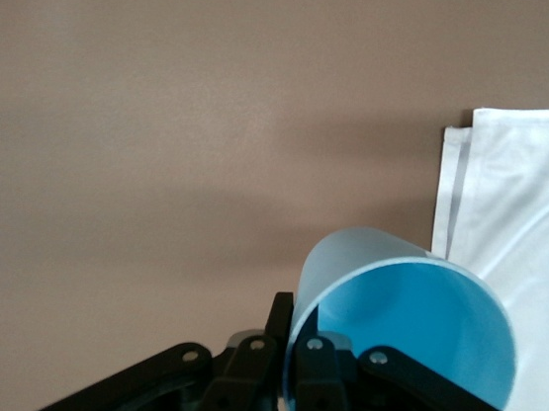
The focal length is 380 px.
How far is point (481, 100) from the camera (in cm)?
27.9
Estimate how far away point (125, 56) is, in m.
0.278
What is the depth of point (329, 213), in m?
0.291
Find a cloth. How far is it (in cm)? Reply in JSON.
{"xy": [535, 210], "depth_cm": 28.6}
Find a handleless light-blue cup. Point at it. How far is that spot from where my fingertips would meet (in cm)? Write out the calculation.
Where the fingertips would meet: at (295, 325), depth: about 16.4 cm
Handleless light-blue cup: at (379, 290), depth: about 21.0 cm
Forward = object depth - fingertip depth = 21.0 - 16.4 = 4.6 cm
Right of the fingertips: about 4.3 cm
Down from the fingertips: about -0.2 cm
Distance = sqrt(forward^2 + right^2 + down^2) = sqrt(4.6^2 + 4.3^2 + (-0.2)^2) = 6.3 cm
